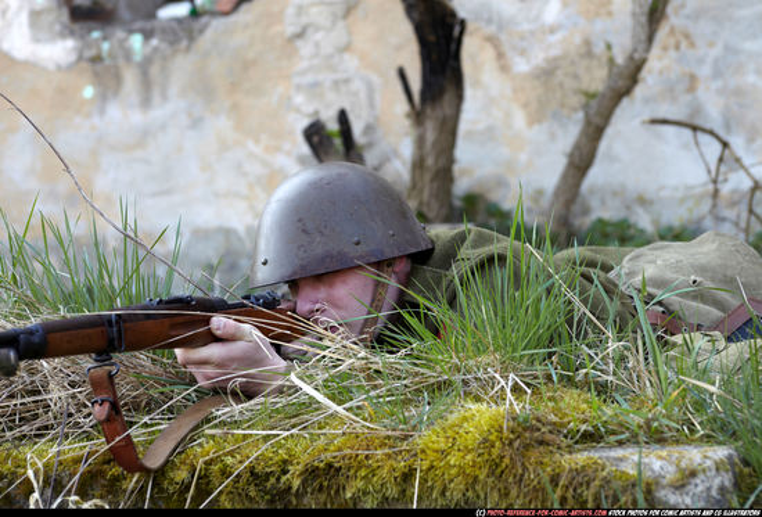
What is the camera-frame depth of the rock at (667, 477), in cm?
287.5
